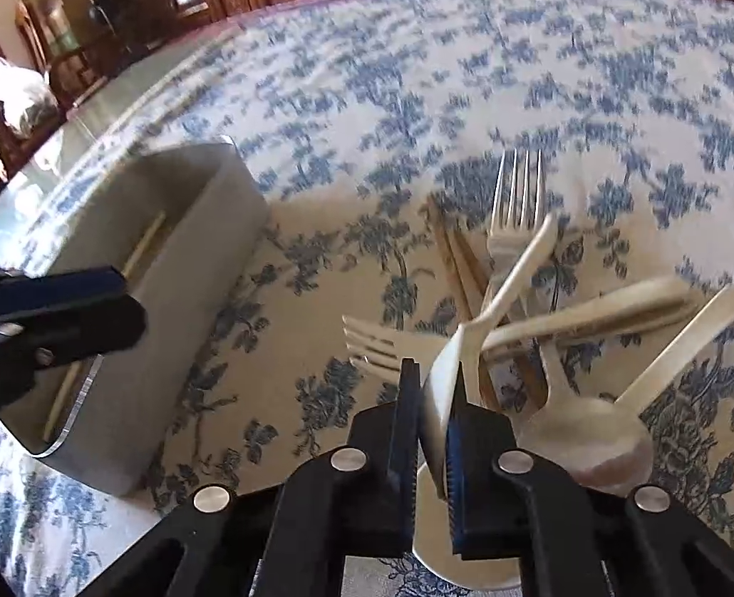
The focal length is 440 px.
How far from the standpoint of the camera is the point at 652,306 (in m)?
0.151

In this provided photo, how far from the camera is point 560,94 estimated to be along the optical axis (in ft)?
0.891

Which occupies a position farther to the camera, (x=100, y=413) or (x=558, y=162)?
(x=558, y=162)

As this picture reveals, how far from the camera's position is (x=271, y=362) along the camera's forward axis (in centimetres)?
20.5

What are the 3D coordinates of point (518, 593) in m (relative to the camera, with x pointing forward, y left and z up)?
(0.117, -0.046, -0.100)

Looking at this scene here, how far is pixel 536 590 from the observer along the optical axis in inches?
1.98

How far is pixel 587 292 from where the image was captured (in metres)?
0.176

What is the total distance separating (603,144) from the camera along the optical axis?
22.9cm

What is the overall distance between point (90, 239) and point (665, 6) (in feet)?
2.086

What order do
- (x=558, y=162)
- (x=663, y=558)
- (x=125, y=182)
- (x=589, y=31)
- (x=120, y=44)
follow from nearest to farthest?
(x=663, y=558) < (x=558, y=162) < (x=125, y=182) < (x=589, y=31) < (x=120, y=44)

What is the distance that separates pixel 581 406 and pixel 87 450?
19.7 cm

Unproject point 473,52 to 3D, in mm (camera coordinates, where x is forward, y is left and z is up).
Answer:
(348, -92, 225)

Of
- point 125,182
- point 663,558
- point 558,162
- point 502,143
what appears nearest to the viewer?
point 663,558

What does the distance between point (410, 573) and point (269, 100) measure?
0.402 meters

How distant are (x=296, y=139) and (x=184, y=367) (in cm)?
20.1

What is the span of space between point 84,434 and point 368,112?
0.291 meters

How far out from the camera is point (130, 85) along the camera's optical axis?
27.59 inches

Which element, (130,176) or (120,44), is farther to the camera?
(120,44)

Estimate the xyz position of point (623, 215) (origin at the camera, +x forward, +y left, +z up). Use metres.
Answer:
(0.193, -0.130, 0.042)

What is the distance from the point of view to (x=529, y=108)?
0.888 ft

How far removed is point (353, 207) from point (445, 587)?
203mm

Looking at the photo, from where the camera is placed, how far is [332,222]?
0.252 metres

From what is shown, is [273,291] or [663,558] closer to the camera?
[663,558]
